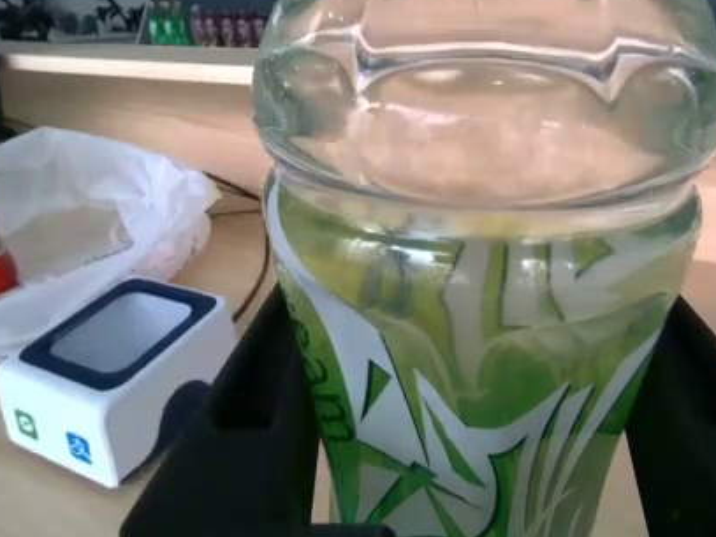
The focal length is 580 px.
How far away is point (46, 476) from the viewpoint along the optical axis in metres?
0.39

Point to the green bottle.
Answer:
(479, 347)

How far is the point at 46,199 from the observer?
2.360 ft

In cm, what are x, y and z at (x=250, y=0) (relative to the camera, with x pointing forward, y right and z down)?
(237.7, -41.7, -105.8)

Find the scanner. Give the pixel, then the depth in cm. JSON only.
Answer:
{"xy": [111, 382], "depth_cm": 35.5}

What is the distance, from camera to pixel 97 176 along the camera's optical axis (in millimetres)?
716

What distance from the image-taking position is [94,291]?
528mm

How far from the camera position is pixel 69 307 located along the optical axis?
20.34 inches

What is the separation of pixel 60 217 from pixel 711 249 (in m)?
0.71

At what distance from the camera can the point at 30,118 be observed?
1.10 metres

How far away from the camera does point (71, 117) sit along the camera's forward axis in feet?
3.39

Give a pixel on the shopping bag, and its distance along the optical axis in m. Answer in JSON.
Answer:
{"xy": [95, 215], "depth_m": 0.720}

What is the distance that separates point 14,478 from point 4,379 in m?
0.07

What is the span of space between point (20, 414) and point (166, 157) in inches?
15.63

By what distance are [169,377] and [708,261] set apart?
0.49 metres

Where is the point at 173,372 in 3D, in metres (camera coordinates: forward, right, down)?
(0.383, -0.115, 0.066)

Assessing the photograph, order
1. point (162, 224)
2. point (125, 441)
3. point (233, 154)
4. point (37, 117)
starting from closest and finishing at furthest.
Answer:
point (125, 441) < point (162, 224) < point (233, 154) < point (37, 117)

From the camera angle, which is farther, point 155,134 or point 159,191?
point 155,134

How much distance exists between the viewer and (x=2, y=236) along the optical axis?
0.67m

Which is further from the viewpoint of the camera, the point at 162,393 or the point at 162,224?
the point at 162,224
